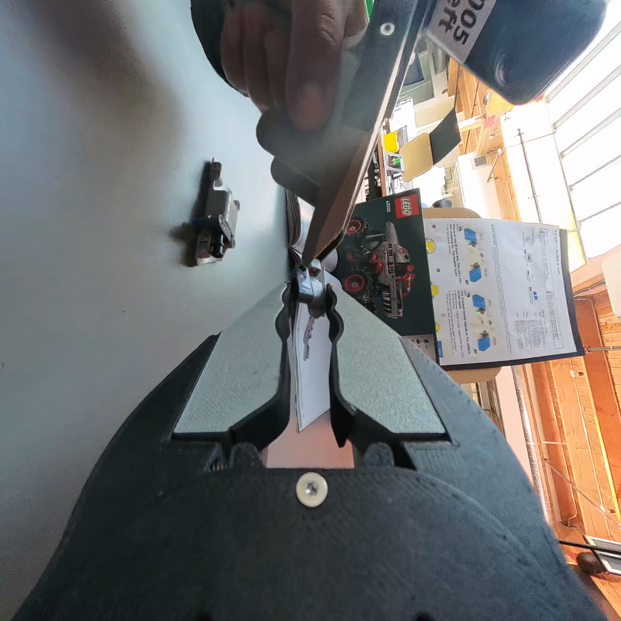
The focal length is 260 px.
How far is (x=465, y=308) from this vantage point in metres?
0.50

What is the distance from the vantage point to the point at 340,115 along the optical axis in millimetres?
126

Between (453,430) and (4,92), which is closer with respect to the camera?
(453,430)

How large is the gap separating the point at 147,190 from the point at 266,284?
0.12 m

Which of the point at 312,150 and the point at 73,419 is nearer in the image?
the point at 73,419

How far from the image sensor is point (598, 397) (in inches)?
161.98

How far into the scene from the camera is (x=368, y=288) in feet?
1.24

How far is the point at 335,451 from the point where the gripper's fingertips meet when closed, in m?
0.29

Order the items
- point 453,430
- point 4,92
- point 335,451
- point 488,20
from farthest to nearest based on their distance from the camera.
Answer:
point 335,451 > point 488,20 > point 4,92 > point 453,430

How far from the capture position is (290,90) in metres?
0.12

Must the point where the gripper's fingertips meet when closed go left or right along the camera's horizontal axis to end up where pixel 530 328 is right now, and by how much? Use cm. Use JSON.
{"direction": "right", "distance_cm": 44.2}

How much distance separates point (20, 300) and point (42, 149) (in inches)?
2.32

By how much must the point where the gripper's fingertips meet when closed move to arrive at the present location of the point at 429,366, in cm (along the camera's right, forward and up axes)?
(3.8, -7.0, -3.2)

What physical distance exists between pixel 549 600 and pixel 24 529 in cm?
13.9

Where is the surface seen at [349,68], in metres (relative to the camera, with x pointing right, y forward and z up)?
(0.019, 0.123, 0.114)

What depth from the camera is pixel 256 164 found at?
0.24 metres

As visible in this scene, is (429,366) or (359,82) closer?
(429,366)

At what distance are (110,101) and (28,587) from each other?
19.4 cm

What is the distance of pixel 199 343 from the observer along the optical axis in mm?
158

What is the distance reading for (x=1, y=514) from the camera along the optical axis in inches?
3.17

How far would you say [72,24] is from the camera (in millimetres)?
113

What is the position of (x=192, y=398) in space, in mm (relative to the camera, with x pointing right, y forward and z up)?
(-32, 72, -24)

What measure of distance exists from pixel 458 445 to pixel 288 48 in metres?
0.18

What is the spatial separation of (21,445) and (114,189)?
10.8 centimetres

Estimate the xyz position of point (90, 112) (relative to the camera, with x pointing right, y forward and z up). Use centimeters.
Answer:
(-9.8, 11.6, 8.8)

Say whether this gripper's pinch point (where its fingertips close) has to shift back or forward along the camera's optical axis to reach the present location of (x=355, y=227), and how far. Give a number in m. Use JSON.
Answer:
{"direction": "forward", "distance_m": 0.237}

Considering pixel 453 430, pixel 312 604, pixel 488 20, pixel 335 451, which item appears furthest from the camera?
pixel 335 451
